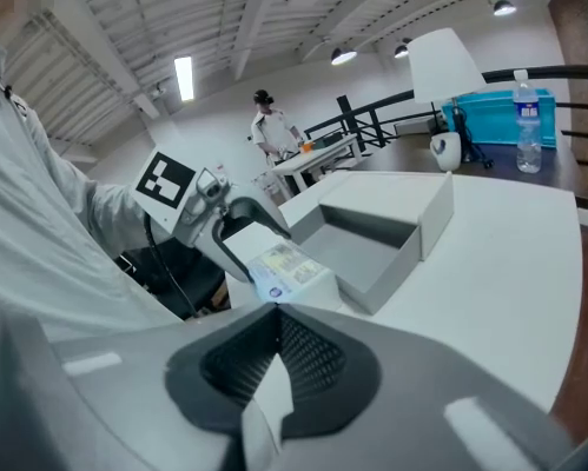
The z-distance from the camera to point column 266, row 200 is 0.241 metres.
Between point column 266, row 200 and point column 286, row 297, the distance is 0.130 metres.
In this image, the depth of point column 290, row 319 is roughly 0.094 metres.
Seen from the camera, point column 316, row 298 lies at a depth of 0.216 metres.
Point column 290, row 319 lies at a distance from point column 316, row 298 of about 0.130 metres.
